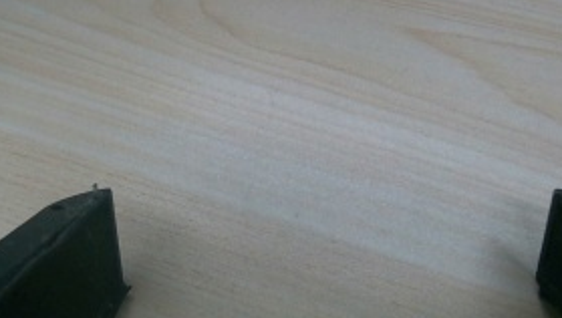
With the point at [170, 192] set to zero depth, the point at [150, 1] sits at three centimetres.
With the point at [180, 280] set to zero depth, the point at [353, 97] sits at two centimetres.
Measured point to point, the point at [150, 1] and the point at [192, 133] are five centimetres apart.
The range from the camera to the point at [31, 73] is thirteen centimetres.
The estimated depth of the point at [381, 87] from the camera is twelve centimetres.
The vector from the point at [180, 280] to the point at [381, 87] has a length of seven centimetres.
